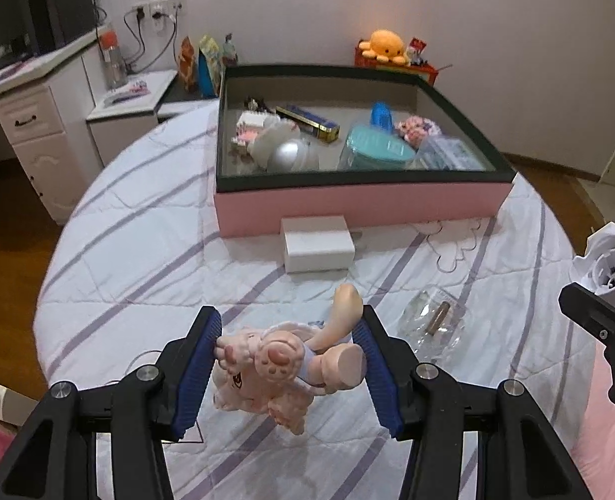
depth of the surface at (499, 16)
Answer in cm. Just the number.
97.4
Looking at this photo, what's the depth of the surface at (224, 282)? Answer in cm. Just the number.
21.1
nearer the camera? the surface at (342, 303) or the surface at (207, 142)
surface at (342, 303)
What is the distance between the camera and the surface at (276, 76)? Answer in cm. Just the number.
35.2
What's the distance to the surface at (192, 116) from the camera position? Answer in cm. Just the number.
34.9
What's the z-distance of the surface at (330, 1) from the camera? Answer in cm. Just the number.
96.6
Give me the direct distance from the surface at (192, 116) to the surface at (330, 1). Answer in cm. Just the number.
108.1
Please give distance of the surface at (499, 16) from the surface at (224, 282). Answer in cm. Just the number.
174.1
